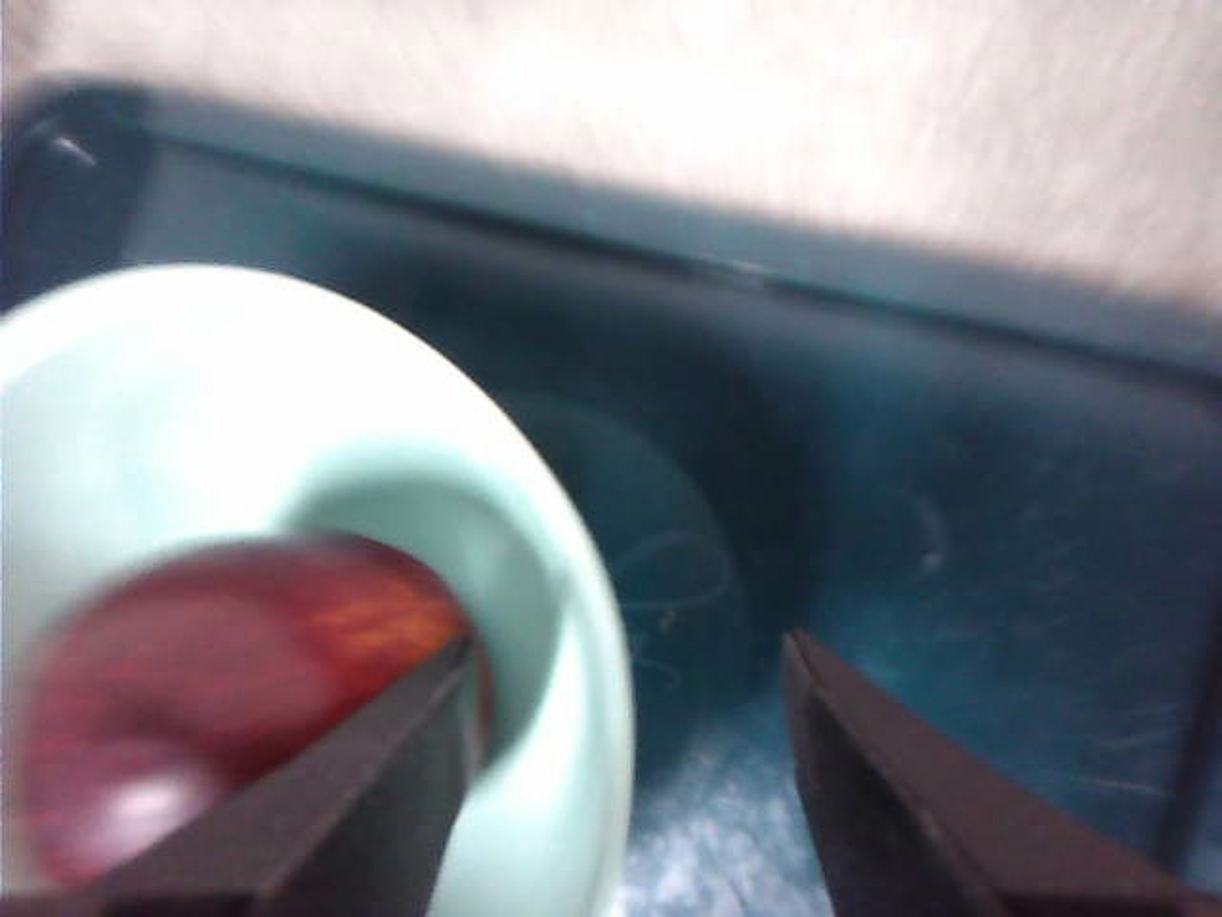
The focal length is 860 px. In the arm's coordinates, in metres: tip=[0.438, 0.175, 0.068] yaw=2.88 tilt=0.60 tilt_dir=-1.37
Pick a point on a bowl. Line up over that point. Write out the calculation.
Bowl: pixel (193, 402)
Where the gripper would land: (678, 650)
Offset right in the picture: about -0.071 m
Offset up in the picture: about 0.039 m
Picture right, in the arm's axes = (cos(yaw), sin(yaw)) = (cos(2.88), sin(2.88)) = (-0.966, 0.259)
Picture up, in the arm's axes = (-sin(yaw), cos(yaw)) = (-0.259, -0.966)
Move = offset right * picture right + offset up * picture up = -0.071 * (-0.966, 0.259) + 0.039 * (-0.259, -0.966) = (0.058, -0.056) m
New position = tip + move = (0.438, 0.175) + (0.058, -0.056) = (0.496, 0.119) m
Distance to move = sqrt(0.058^2 + (-0.056)^2) = 0.081 m
Lined up to begin with (within 0.02 m)? 0.081 >= 0.02, so no
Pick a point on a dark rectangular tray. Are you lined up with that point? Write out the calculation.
Dark rectangular tray: pixel (951, 486)
Where the gripper would land: (678, 650)
Offset right in the picture: about 0.046 m
Offset up in the picture: about 0.028 m
Picture right, in the arm's axes = (cos(yaw), sin(yaw)) = (cos(2.88), sin(2.88)) = (-0.966, 0.259)
Picture up, in the arm's axes = (-sin(yaw), cos(yaw)) = (-0.259, -0.966)
Move = offset right * picture right + offset up * picture up = 0.046 * (-0.966, 0.259) + 0.028 * (-0.259, -0.966) = (-0.052, -0.015) m
New position = tip + move = (0.438, 0.175) + (-0.052, -0.015) = (0.386, 0.160) m
Distance to move = sqrt((-0.052)^2 + (-0.015)^2) = 0.054 m
Lined up (within 0.02 m)? 0.054 >= 0.02, so no
